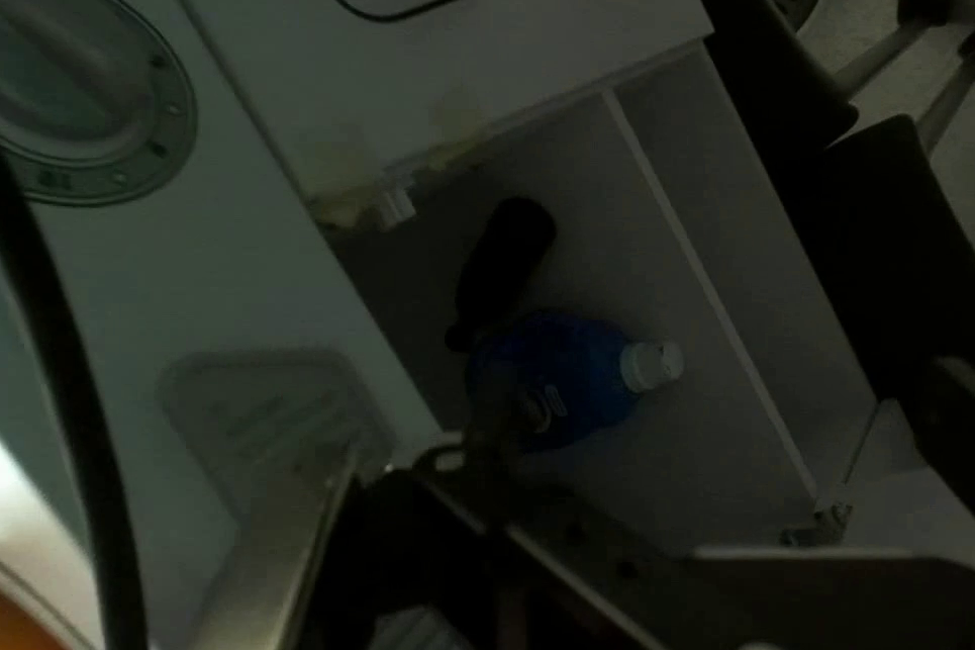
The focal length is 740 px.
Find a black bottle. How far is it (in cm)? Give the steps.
Location: (502, 263)
Edge pixels: (467, 259), (522, 292)
Size in pixels = sqrt((522 - 467)^2 + (292 - 259)^2) = 64 px
Real size: about 3.8 cm
Distance = focal length * real size / size in pixels = 740 * 3.8 / 64 = 43.9 cm
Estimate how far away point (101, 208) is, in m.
0.159
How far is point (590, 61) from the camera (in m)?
0.330
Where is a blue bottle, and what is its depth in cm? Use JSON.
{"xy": [580, 376], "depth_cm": 38.7}
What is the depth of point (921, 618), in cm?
8.5
